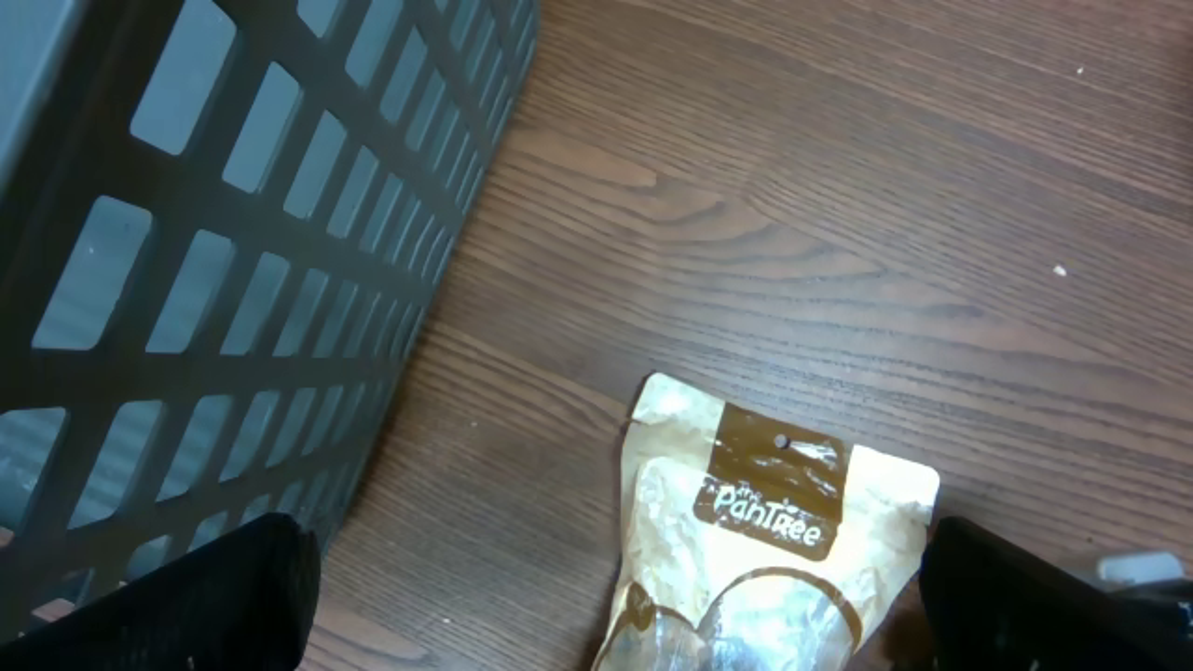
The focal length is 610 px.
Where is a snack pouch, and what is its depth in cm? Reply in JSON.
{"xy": [776, 515], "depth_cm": 30.0}
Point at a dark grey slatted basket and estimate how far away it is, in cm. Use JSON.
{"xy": [250, 138], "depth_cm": 12.3}
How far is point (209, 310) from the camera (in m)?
0.13
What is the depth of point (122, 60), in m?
0.09
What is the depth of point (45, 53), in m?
0.08
